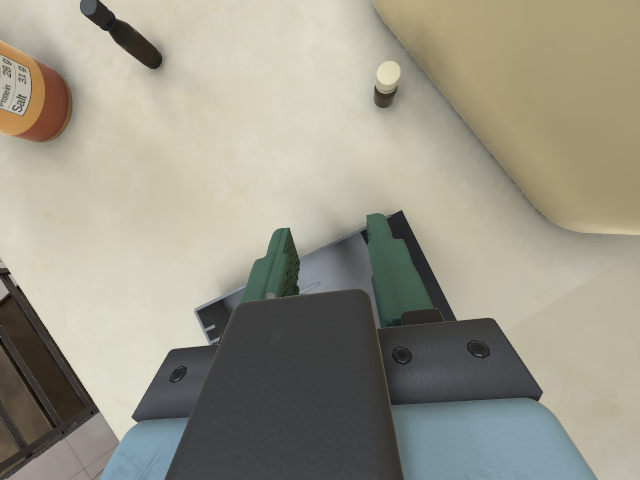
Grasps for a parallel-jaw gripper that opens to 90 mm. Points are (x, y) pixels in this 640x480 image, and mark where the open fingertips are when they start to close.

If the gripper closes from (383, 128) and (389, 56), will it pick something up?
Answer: Yes

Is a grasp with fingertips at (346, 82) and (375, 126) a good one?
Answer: No

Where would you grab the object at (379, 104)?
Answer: [[374, 59], [395, 126]]

